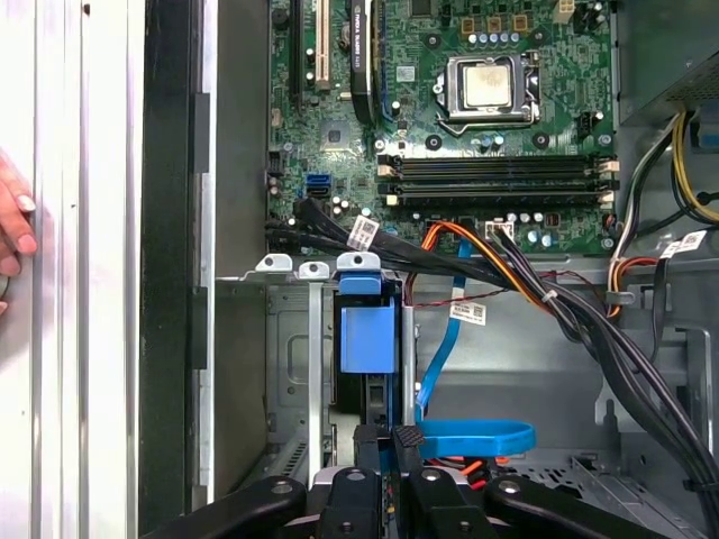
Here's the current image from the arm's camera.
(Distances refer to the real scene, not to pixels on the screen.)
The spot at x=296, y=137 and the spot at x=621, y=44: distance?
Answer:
I get 24.5 centimeters.
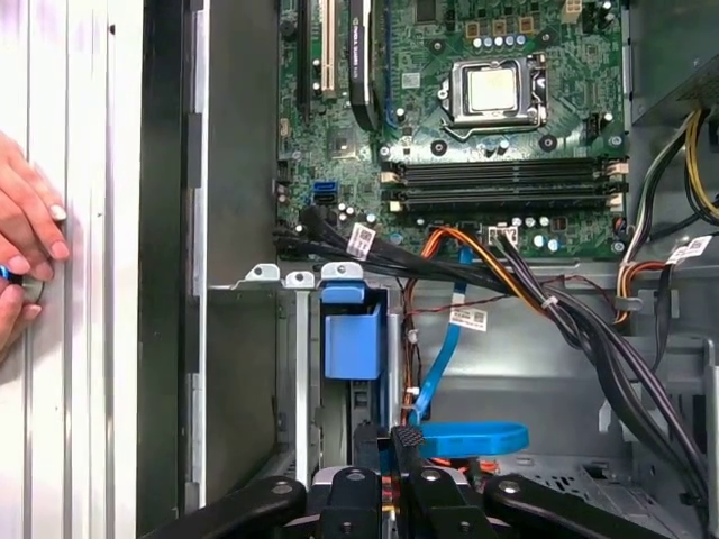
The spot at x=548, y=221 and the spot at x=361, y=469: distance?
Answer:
I get 24.3 centimeters.
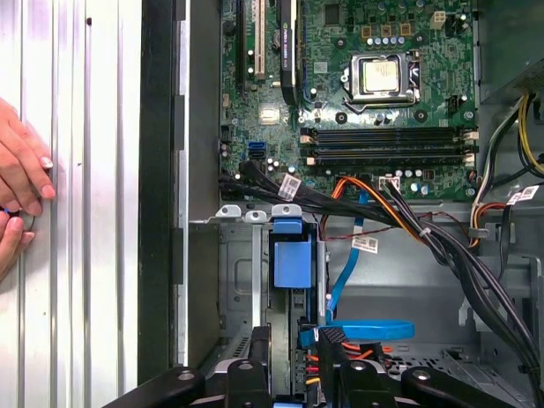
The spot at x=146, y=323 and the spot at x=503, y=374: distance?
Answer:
I get 28.9 centimeters.
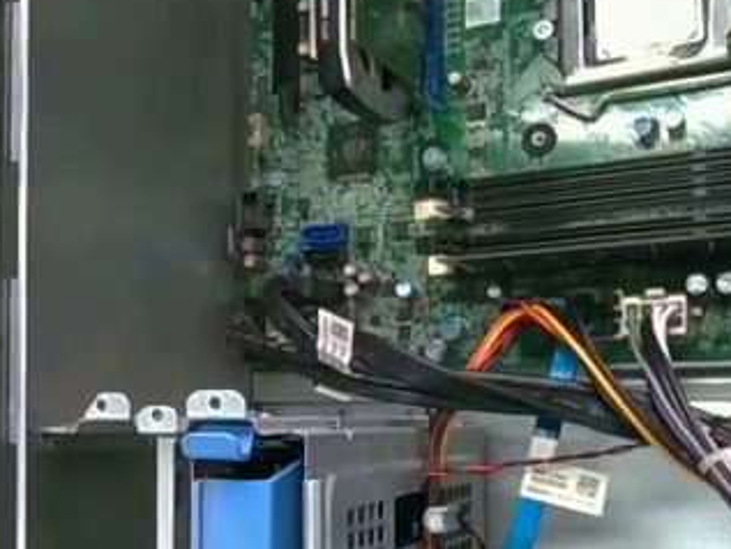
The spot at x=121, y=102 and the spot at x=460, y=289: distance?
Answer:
I get 13.9 centimeters.
